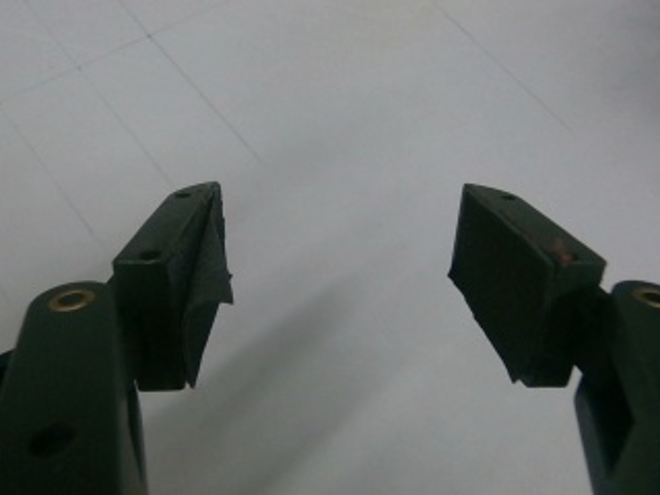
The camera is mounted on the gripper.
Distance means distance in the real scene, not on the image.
<question>Please give distance of pixel (192, 46) from pixel (547, 434).</question>
<answer>approx. 0.192 m</answer>
<question>Give me the range from the camera to pixel (192, 46).</question>
<answer>approx. 0.178 m</answer>
<question>Distance of pixel (547, 434) from the lens?</question>
<answer>approx. 0.147 m</answer>
<question>how far away is pixel (448, 122) from the camera in this shot</question>
<answer>approx. 0.188 m</answer>
<question>So how far away from us is pixel (646, 211) in this picture?</question>
<answer>approx. 0.189 m</answer>
